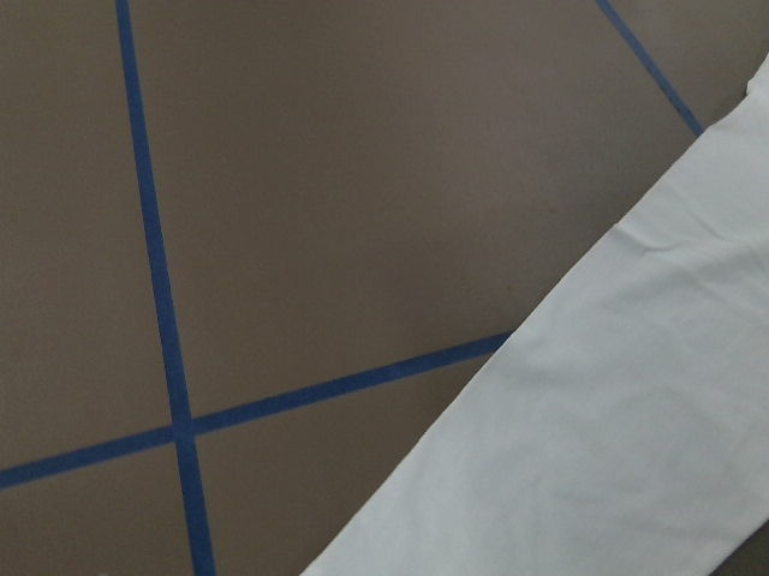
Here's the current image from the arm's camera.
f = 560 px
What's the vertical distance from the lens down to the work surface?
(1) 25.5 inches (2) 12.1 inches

(2) 12.1 inches

